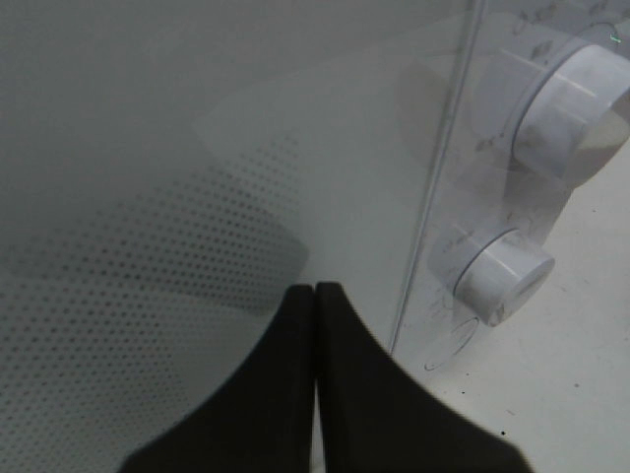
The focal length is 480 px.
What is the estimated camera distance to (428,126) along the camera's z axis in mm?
128

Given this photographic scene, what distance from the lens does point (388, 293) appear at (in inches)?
6.62

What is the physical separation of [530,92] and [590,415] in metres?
0.220

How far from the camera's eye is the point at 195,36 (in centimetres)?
7.7

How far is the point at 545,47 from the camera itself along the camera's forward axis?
0.129 m

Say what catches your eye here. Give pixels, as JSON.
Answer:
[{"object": "perforated door window", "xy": [148, 256]}]

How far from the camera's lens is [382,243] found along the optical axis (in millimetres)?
147

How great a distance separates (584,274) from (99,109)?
0.356m

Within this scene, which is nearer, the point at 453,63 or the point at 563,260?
the point at 453,63

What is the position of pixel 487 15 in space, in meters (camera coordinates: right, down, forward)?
(0.040, -0.046, 0.113)

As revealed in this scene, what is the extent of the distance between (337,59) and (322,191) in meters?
0.032

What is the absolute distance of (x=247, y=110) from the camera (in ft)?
0.298

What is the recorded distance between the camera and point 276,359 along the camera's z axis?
0.273 feet

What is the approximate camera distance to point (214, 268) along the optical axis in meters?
0.108

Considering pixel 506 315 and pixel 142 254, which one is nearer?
pixel 142 254

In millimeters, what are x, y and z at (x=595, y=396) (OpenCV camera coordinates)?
(161, 104, 281)

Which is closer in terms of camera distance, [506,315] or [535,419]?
[506,315]

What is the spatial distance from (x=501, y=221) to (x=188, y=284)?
0.124 meters
